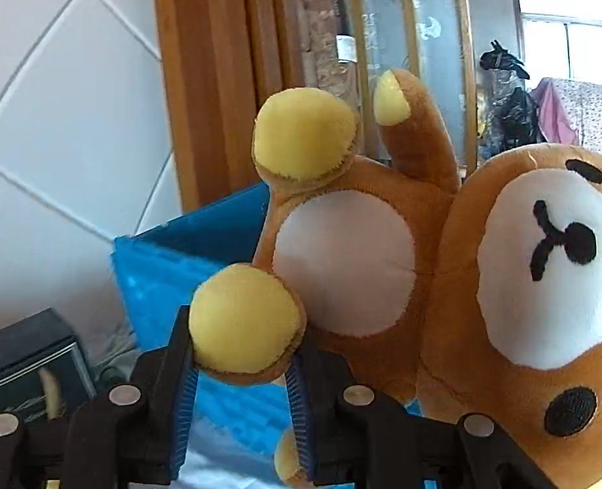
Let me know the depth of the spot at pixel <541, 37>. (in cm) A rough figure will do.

It's about 299 cm away.

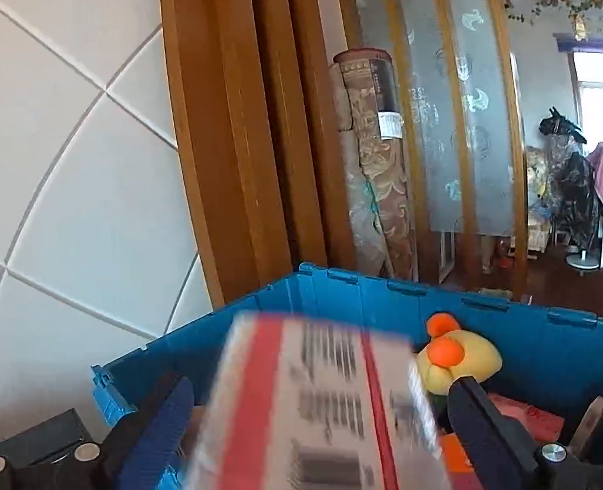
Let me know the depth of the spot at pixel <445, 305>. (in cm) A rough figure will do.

It's about 44 cm away.

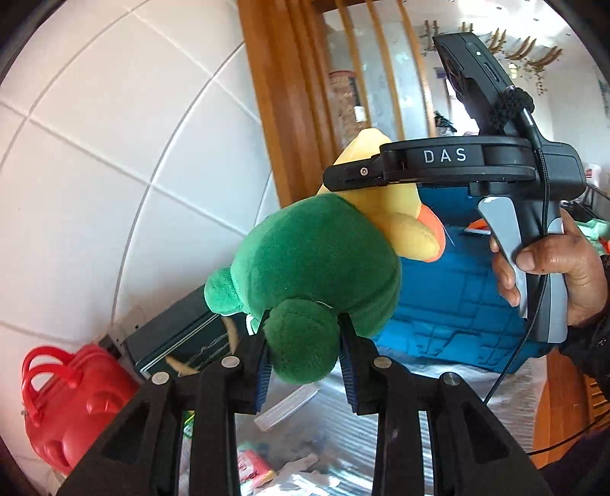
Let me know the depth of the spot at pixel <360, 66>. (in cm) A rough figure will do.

It's about 112 cm away.

